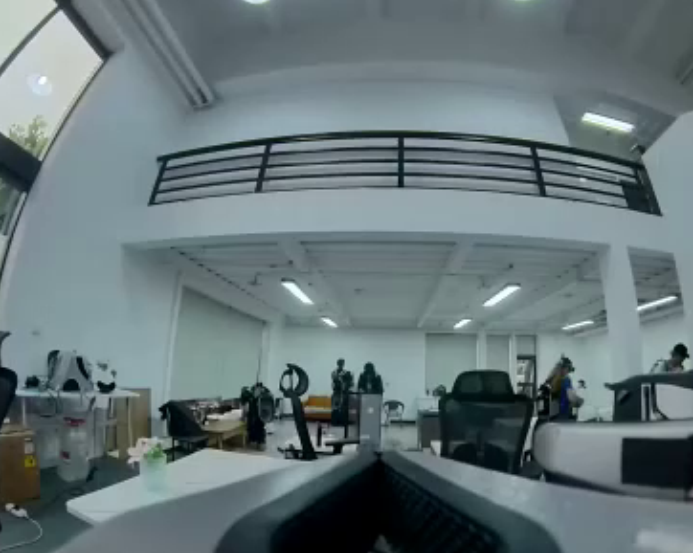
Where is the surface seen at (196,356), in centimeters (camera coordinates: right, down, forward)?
(-239.7, 123.5, 423.1)

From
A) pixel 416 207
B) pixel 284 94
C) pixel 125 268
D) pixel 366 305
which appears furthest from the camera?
pixel 366 305

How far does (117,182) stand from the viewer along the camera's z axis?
279.2 cm

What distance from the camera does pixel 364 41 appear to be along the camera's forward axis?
2999 mm

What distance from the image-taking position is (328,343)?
222.70 inches

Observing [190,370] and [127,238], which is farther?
[190,370]

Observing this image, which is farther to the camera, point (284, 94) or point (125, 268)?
point (284, 94)

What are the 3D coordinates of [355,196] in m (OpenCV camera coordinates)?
(0.074, -0.732, 2.598)

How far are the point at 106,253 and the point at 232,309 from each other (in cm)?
283.1

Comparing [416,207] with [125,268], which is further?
[125,268]

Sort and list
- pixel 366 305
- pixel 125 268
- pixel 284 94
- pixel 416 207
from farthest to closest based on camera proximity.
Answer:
pixel 366 305
pixel 284 94
pixel 125 268
pixel 416 207

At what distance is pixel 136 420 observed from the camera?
2.834 metres

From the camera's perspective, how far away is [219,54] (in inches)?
127.00

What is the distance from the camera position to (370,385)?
465.8 centimetres

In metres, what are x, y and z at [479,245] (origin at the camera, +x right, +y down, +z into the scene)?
(1.465, -0.358, 3.014)

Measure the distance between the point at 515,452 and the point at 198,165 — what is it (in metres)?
4.059

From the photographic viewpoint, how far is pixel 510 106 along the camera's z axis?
308.1 cm

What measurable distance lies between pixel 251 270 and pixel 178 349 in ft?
5.188

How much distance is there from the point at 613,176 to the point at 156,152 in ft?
18.387

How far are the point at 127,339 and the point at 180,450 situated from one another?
5.493 ft

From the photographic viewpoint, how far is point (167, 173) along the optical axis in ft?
11.025

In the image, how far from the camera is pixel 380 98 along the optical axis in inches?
131.70

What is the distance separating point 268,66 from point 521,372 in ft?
21.113
